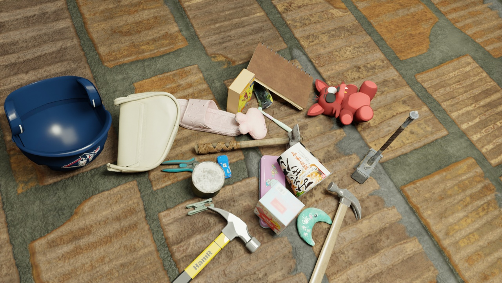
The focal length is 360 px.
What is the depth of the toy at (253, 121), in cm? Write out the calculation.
Opposite edges: (235, 119), (265, 119)
True size ≈ 9.1 cm
Size in the image = 265 − 235 = 30 px
Distance from the camera = focal length × true size / size in the image = 360 × 9.1 / 30 = 109.2 cm
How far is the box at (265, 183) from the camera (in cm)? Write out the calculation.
Opposite edges: (269, 155), (269, 228)
True size ≈ 20.7 cm
Size in the image = 228 − 155 = 73 px
Distance from the camera = focal length × true size / size in the image = 360 × 20.7 / 73 = 102.1 cm
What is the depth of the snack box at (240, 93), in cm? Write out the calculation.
Opposite edges: (243, 68), (236, 113)
True size ≈ 14.1 cm
Size in the image = √((243 − 236)² + (113 − 68)²) = 46 px
Distance from the camera = focal length × true size / size in the image = 360 × 14.1 / 46 = 110.3 cm
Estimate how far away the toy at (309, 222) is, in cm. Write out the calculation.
Opposite edges: (322, 210), (300, 237)
True size ≈ 9.6 cm
Size in the image = √((322 − 300)² + (237 − 210)²) = 35 px
Distance from the camera = focal length × true size / size in the image = 360 × 9.6 / 35 = 98.7 cm
